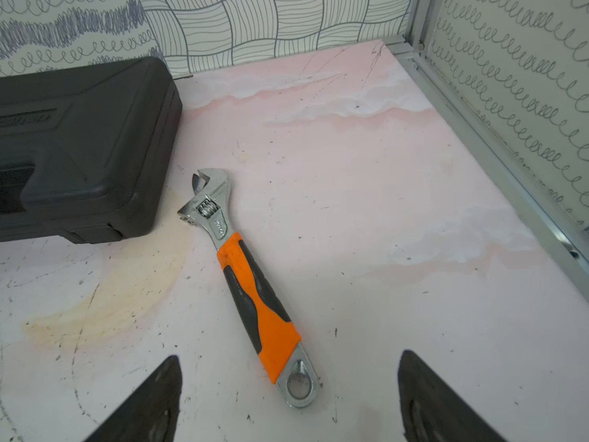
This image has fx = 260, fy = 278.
Find the real distance, not the image one, between the black case at column 36, row 144 and the point at column 318, row 129. A rough figure will do. Use a full sentence. Answer: The black case at column 36, row 144 and the point at column 318, row 129 are 252 mm apart.
which one is more distant the point at column 538, row 371 or the black case at column 36, row 144
Use a full sentence. Answer: Between the point at column 538, row 371 and the black case at column 36, row 144, the greater distance from the camera belongs to the black case at column 36, row 144.
The point at column 7, row 295 is how far from the point at column 118, row 238? A rough figure will do. Use a full sentence. Answer: As the crow flies, the point at column 118, row 238 to the point at column 7, row 295 is 97 mm.
Is the point at column 318, row 129 farther from the camera than the point at column 152, row 225, or is it the other way around? Use a full sentence. Answer: Ranking the point at column 318, row 129 and the point at column 152, row 225 by depth, the farther comes out as the point at column 318, row 129.
